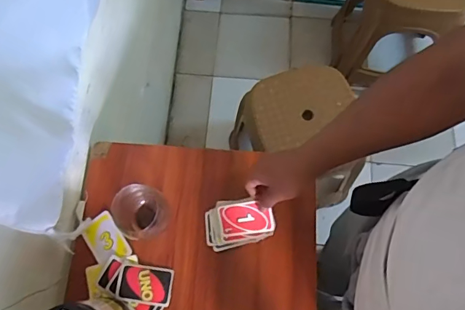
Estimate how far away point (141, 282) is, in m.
0.660
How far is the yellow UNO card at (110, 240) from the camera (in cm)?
69.2
